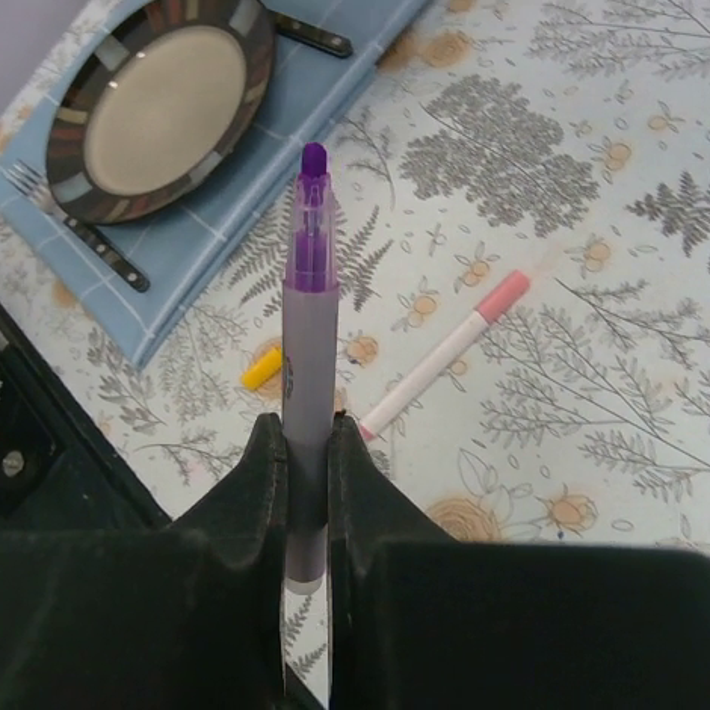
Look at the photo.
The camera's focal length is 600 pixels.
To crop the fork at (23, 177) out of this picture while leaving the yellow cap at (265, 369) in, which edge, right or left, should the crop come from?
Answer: left
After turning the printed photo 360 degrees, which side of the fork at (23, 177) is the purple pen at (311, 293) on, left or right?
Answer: right
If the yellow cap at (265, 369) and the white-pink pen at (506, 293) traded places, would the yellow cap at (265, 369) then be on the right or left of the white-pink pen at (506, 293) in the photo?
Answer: right
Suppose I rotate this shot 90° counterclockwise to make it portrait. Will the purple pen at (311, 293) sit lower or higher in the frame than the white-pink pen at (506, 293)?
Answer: lower
